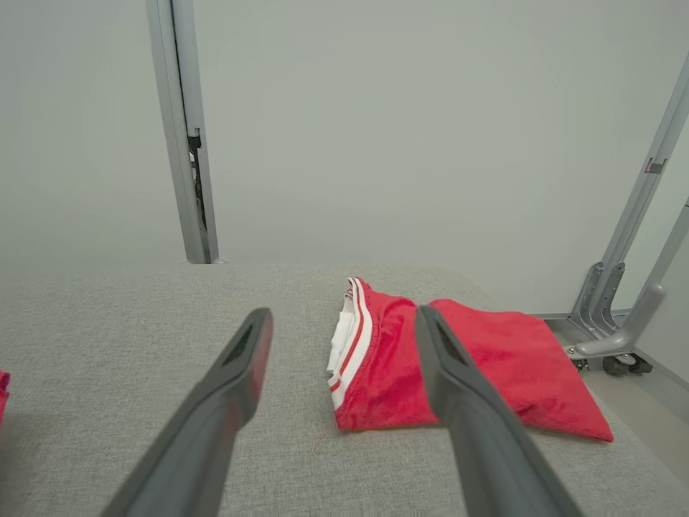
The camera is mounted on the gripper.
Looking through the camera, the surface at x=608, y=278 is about 86.9 cm away.
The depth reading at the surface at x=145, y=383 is 24.6 cm.
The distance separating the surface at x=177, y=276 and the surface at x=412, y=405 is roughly 29.6 cm.
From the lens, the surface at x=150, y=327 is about 30.5 cm away.
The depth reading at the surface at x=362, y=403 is 21.8 cm.
